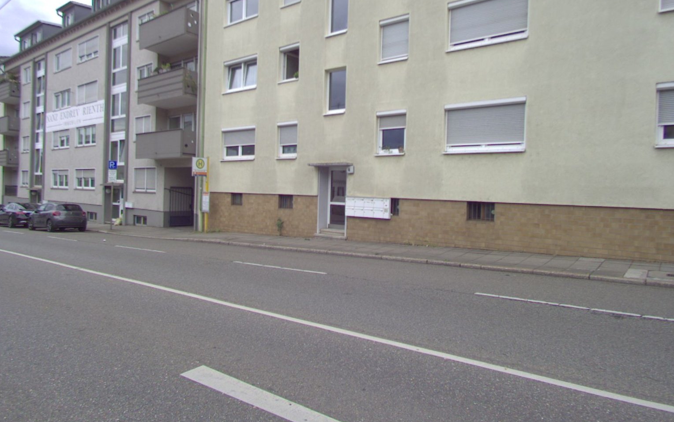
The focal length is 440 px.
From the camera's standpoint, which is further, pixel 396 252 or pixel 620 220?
pixel 396 252

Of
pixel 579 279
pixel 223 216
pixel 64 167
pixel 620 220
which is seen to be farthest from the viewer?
pixel 64 167

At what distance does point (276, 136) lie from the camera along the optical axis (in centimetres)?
1712

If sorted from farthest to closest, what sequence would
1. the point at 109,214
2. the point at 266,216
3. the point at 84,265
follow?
1. the point at 109,214
2. the point at 266,216
3. the point at 84,265

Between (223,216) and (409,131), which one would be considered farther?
(223,216)

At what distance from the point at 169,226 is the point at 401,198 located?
1380 centimetres

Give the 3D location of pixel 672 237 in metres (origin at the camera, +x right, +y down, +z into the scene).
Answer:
(7.25, 0.54, 10.04)

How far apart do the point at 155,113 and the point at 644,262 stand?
21371 millimetres

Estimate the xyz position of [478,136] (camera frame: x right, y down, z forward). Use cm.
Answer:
(396, -203, 1252)

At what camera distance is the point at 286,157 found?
669 inches

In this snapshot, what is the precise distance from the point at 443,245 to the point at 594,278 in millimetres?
4601

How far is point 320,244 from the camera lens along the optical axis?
583 inches

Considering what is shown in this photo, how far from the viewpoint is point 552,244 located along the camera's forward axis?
1144cm

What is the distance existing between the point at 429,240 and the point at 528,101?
4.59 metres

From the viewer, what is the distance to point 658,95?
10097 mm

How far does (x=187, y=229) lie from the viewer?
74.4ft

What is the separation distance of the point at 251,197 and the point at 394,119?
7075 millimetres

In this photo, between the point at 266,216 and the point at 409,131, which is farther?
the point at 266,216

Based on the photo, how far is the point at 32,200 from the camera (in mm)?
33628

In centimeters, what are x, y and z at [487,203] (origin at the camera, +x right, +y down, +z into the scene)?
(416, -19, 1247)

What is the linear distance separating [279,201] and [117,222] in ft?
42.2

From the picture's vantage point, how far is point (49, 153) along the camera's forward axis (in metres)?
31.3

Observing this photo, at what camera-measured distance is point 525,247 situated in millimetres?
11779
